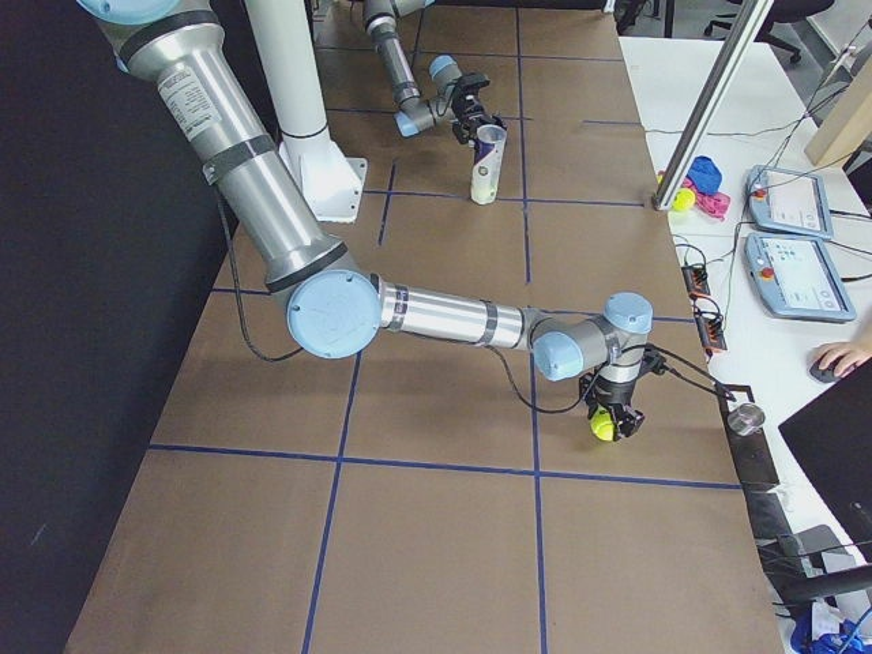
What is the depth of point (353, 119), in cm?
169.9
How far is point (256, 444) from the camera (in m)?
1.040
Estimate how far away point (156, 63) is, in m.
0.539
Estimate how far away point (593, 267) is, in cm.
132.1
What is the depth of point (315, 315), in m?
0.613
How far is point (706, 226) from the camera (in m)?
1.551
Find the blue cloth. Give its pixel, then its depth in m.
(703, 172), 1.683 m
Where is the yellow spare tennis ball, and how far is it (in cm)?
(686, 200), 154.8 cm
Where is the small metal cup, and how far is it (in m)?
(743, 418), 1.086 m
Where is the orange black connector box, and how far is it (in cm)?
(695, 275), 138.3 cm
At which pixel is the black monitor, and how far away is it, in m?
(834, 436), 0.877 m
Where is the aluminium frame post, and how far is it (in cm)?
(743, 30), 103.0 cm
